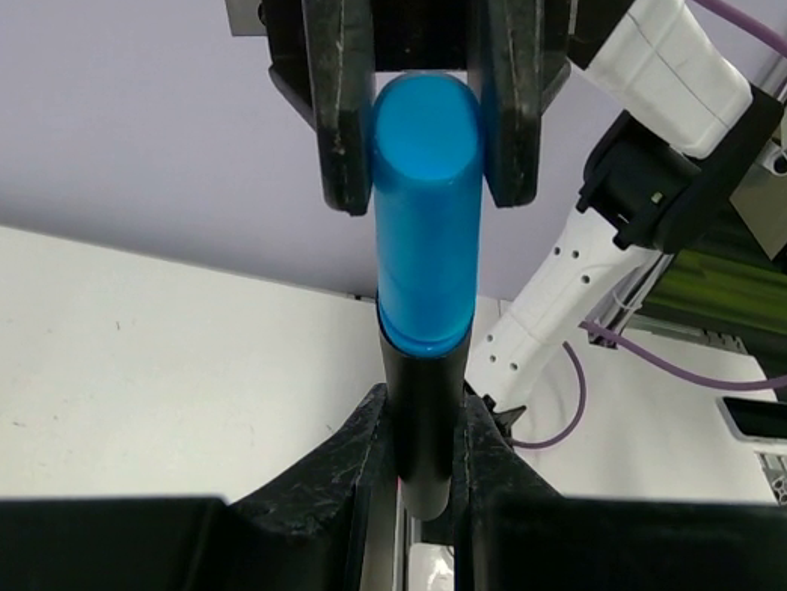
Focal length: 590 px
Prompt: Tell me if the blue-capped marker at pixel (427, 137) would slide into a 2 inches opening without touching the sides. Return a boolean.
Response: true

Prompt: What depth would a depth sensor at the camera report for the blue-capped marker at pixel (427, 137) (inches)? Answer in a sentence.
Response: From the look of it, the blue-capped marker at pixel (427, 137) is 3.0 inches from the camera.

